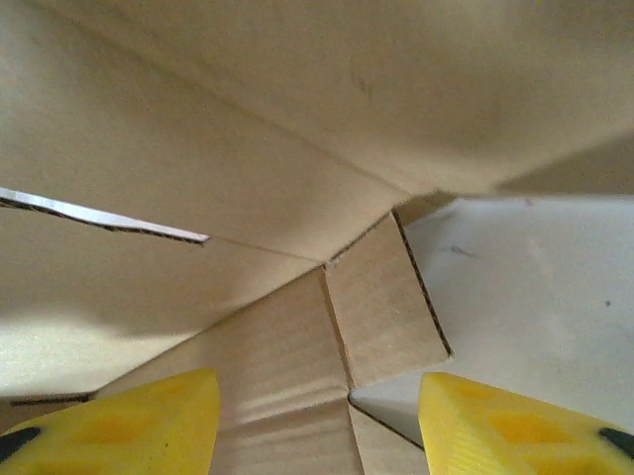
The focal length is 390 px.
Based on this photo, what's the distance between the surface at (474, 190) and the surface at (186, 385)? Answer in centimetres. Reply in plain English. The straight-line distance between the surface at (474, 190) and the surface at (186, 385) is 9.6 centimetres.
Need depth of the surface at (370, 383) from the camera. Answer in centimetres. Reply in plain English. The surface at (370, 383) sits 13.4 centimetres from the camera.
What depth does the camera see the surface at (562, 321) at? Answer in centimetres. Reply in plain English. The camera sees the surface at (562, 321) at a depth of 9.8 centimetres.
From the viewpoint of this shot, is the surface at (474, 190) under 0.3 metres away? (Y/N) Y.
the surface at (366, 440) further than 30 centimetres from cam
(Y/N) N.
